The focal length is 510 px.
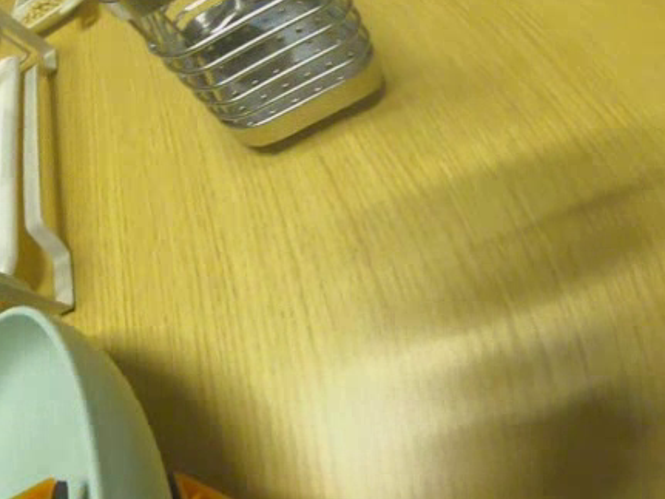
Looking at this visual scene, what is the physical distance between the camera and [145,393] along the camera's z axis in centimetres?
18.6

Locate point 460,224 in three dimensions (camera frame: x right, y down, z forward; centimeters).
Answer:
(4.6, -1.0, 17.5)

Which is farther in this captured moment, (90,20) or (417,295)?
(90,20)

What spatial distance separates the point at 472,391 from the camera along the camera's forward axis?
0.494 ft

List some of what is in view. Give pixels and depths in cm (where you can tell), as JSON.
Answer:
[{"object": "plate", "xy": [37, 434]}, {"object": "table", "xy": [500, 249], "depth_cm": 16.6}, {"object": "wire basket", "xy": [261, 40]}]

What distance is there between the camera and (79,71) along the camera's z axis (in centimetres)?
29.9

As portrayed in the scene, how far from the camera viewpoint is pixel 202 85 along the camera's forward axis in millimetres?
183

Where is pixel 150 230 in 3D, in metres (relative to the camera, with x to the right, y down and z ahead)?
(-0.082, -0.010, 0.220)

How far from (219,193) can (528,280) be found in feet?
0.437

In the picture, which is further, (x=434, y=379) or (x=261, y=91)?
(x=261, y=91)

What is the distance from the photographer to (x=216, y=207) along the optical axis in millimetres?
213

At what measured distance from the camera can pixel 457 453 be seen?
14.4 centimetres

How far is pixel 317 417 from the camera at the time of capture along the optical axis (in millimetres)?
162

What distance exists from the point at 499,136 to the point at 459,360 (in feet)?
0.302

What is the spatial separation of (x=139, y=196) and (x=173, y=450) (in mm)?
137

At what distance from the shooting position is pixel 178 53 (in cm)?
16.7

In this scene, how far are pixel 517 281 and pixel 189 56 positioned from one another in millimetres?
143

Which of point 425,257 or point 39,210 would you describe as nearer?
point 425,257
